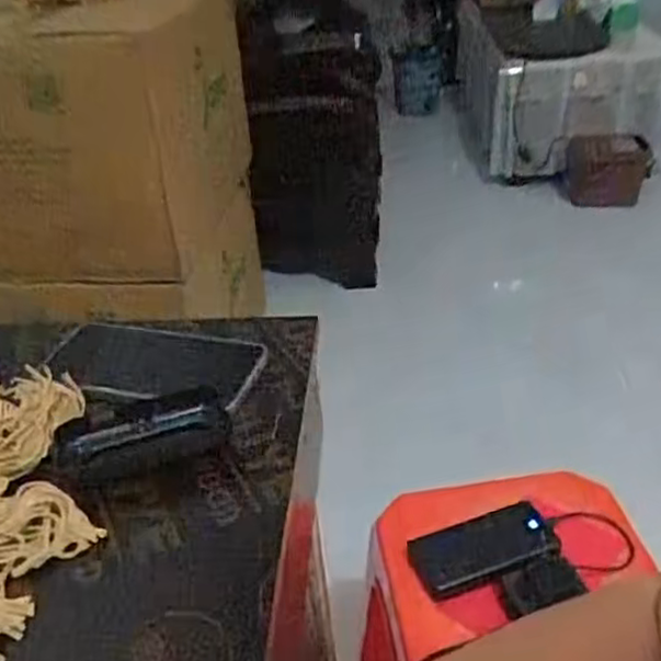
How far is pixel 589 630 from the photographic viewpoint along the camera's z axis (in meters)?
0.364

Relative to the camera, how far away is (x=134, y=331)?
1.868 ft

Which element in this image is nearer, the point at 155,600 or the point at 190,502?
the point at 155,600

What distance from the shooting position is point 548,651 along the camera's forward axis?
1.158 ft

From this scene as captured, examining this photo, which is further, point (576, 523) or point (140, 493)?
point (576, 523)

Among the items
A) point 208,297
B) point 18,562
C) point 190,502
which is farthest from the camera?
point 208,297

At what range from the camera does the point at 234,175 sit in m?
1.202

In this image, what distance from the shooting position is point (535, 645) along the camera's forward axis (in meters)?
0.356

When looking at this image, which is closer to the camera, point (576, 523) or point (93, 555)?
point (93, 555)

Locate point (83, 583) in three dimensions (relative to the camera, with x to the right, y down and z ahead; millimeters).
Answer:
(-136, 140, 408)

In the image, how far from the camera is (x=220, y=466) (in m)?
0.473

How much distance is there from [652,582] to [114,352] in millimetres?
391

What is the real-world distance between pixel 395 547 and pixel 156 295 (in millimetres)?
809

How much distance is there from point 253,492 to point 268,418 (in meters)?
0.068

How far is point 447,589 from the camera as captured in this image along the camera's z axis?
78.3cm

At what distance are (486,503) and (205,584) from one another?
545 millimetres

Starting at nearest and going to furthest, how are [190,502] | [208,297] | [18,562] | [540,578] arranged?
[18,562] → [190,502] → [540,578] → [208,297]

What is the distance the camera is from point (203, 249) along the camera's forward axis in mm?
1473

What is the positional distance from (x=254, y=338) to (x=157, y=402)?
0.096 m

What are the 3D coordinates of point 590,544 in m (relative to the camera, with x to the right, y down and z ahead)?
(0.285, 0.234, 0.809)

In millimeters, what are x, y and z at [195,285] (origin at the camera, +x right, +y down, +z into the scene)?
(-284, -95, 1553)

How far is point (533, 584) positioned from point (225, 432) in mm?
450

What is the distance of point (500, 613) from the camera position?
2.516 ft
